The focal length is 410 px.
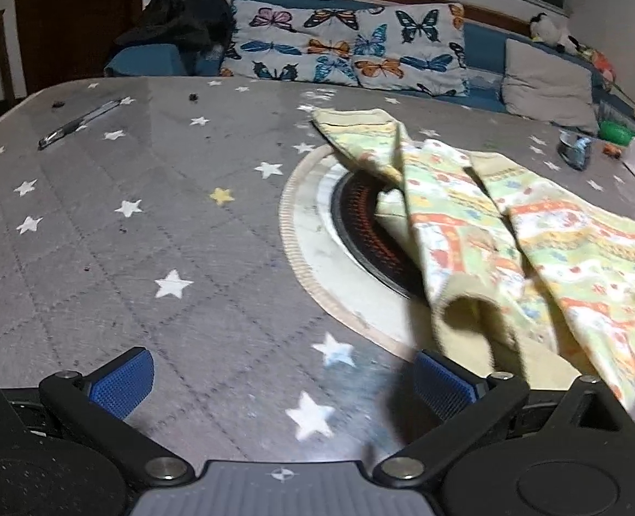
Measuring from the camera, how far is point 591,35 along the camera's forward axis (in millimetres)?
2061

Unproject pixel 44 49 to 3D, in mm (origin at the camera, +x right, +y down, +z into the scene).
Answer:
(-1639, -1281, 1816)

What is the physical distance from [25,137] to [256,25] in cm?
157.8

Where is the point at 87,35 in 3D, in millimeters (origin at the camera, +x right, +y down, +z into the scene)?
(-1311, -1303, 1819)

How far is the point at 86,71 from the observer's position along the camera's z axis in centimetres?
195.5

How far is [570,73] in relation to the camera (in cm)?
178.6

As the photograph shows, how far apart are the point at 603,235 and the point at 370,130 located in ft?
0.93

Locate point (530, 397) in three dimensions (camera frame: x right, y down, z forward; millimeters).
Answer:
(57, 37, 92)

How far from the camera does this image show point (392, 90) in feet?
5.61

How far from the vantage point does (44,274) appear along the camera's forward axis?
0.23 m

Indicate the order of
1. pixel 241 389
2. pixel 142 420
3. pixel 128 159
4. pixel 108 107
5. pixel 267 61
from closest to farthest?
pixel 142 420 < pixel 241 389 < pixel 128 159 < pixel 108 107 < pixel 267 61

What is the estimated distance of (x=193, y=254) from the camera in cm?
26.6

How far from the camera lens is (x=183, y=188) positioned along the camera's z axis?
0.33 meters

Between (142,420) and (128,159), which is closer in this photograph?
(142,420)

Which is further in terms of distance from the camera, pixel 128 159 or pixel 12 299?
pixel 128 159

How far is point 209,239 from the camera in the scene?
0.28 metres

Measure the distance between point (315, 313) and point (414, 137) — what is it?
12.21 inches

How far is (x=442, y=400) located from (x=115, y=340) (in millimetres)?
175

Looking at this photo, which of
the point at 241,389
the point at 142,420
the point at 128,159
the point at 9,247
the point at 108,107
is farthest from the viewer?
the point at 108,107

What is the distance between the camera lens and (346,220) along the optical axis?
0.32m

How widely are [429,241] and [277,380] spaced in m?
0.13

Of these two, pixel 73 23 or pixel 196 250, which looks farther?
pixel 73 23

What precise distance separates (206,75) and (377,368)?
5.628ft
